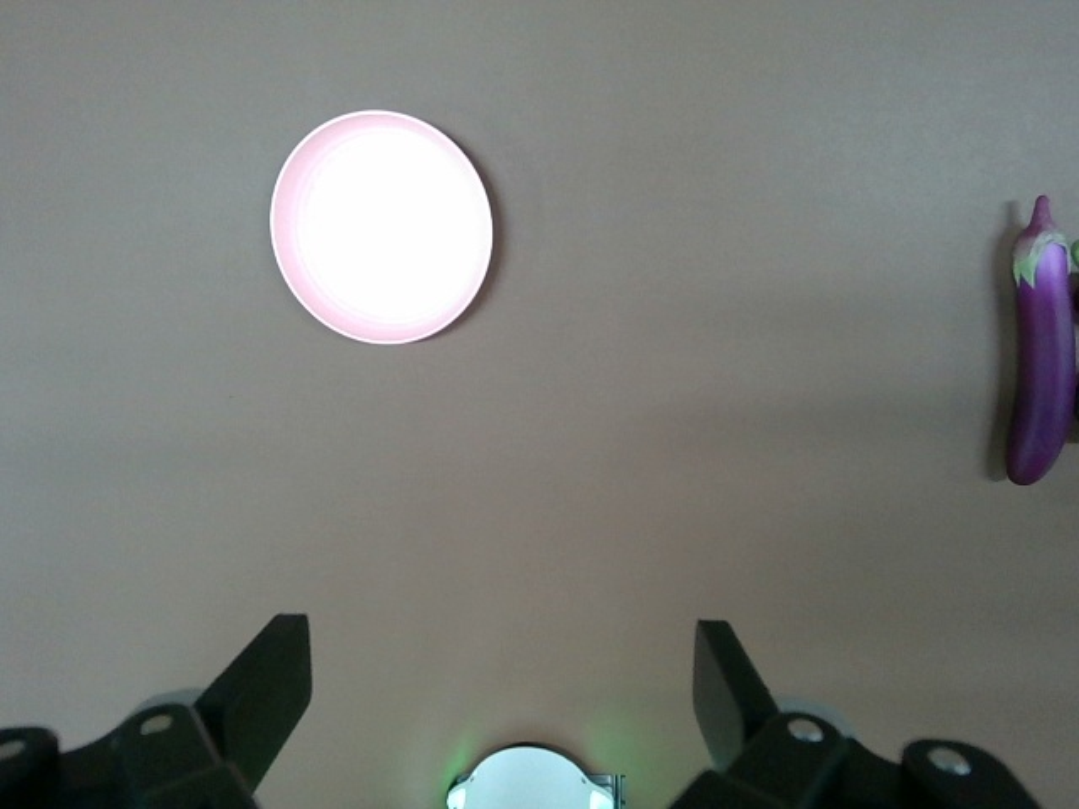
Horizontal move in the image needed to bring the pink plate seen at column 380, row 211 to the eggplant: right.
Considering only the image's vertical axis, the way the eggplant lies from the pink plate seen at column 380, row 211 is down.
